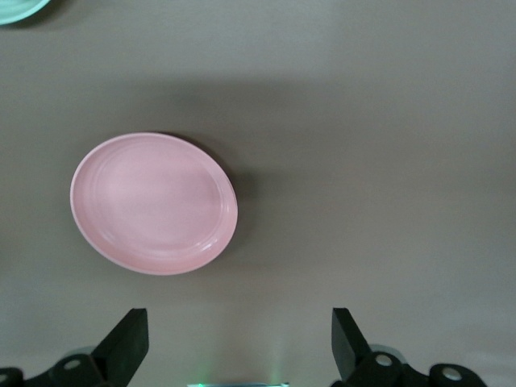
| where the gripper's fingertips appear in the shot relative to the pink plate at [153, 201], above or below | below |
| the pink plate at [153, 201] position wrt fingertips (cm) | left 12.7, up 3.6, forward 23.8 |
